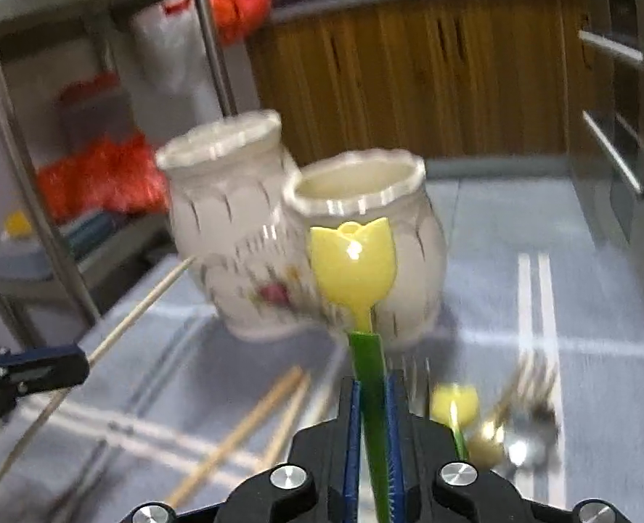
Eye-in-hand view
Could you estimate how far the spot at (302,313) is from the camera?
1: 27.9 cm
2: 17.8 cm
1
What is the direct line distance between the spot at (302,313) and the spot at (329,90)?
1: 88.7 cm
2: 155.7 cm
2
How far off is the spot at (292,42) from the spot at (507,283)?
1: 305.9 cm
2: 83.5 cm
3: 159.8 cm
3
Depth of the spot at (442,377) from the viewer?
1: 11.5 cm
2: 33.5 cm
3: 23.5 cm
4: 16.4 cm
3
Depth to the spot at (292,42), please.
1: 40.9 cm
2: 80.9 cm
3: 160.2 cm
3
